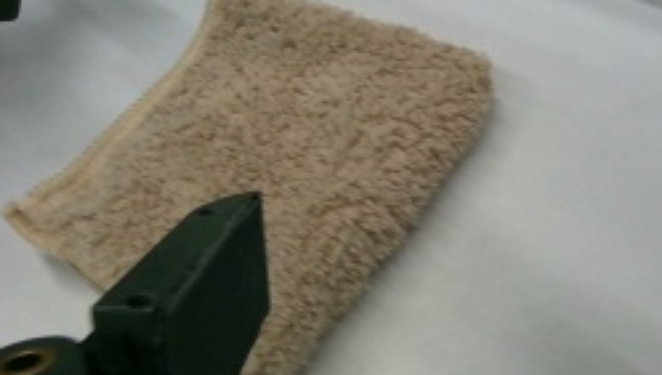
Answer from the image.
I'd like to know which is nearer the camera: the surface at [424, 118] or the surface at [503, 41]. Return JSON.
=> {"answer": "surface at [424, 118]"}
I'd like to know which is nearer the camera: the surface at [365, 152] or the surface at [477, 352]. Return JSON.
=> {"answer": "surface at [477, 352]"}
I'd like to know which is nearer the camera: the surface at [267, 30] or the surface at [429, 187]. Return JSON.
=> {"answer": "surface at [429, 187]"}
